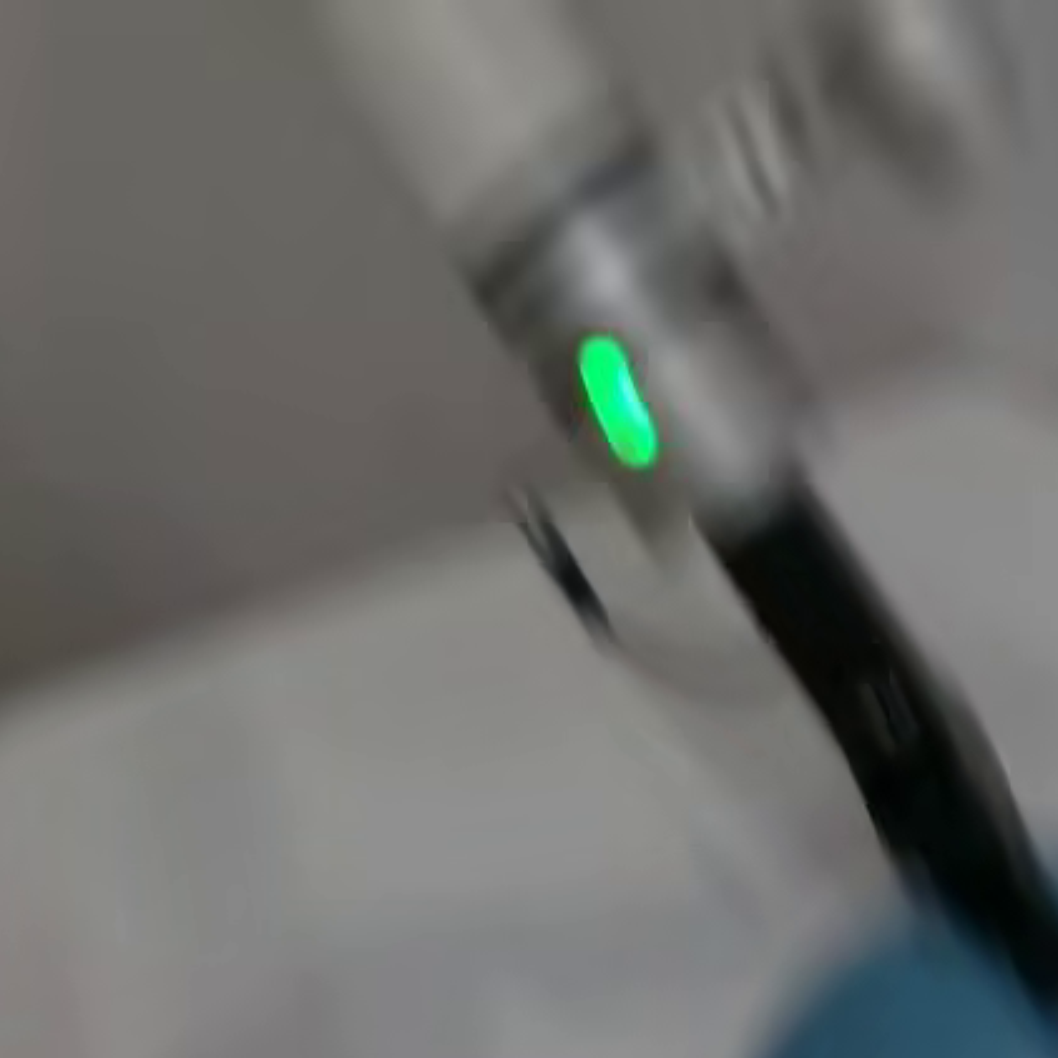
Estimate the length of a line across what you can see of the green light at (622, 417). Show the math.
True span ~ 3.3 cm
Opposite edges: (590, 335), (642, 468)
Apparent span = sqrt((642 - 590)**2 + (468 - 335)**2) = 143 px
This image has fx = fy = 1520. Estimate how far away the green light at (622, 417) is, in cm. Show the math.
Distance = focal length * true span / apparent span = 1520 * 3.3 / 143 = 35.1 cm
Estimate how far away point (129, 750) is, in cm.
72.9
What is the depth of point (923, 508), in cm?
76.4
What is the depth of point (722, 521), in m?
0.352
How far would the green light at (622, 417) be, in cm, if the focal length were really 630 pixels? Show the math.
Distance = focal length * true span / apparent span = 630 * 3.3 / 143 = 14.5 cm
